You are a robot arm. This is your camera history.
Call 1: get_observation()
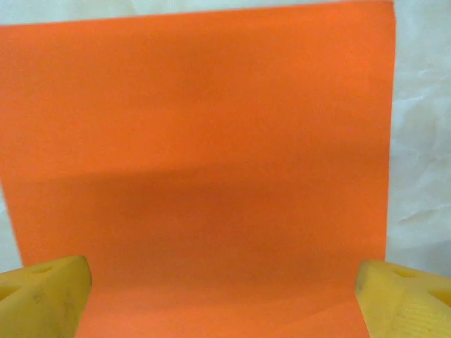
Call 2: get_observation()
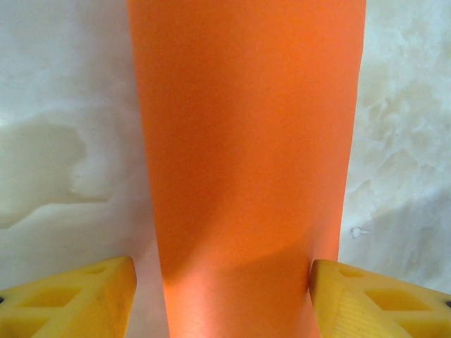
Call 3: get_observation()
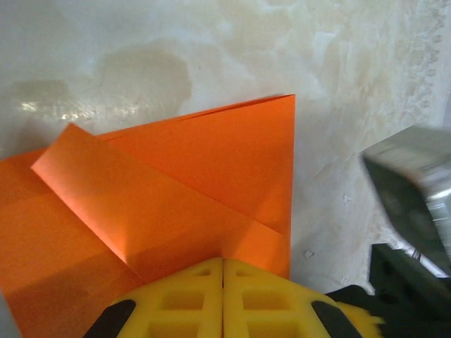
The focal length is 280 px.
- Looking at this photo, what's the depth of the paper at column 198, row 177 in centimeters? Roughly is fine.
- About 8 cm.
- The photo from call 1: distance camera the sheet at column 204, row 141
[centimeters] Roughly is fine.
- About 14 cm.
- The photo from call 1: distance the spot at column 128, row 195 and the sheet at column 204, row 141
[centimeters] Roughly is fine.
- About 5 cm.
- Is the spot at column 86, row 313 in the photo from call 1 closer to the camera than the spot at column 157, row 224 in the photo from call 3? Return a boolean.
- False
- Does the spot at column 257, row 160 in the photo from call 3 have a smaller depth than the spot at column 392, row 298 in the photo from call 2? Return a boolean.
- False
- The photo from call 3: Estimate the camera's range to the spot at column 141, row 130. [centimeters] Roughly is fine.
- About 7 cm.
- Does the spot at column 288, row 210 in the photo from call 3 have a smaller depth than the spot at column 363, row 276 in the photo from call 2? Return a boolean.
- False
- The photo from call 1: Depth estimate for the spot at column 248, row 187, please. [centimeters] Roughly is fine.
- About 14 cm.
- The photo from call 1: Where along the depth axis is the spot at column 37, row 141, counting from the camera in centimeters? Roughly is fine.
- About 13 cm.
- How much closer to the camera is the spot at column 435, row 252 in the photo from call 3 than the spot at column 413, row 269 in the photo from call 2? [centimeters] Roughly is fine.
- 12 cm.
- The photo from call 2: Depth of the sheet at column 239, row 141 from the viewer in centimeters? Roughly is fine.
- About 7 cm.
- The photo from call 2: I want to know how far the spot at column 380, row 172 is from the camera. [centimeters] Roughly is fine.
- About 15 cm.
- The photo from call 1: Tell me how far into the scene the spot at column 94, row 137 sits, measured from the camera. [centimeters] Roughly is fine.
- About 13 cm.
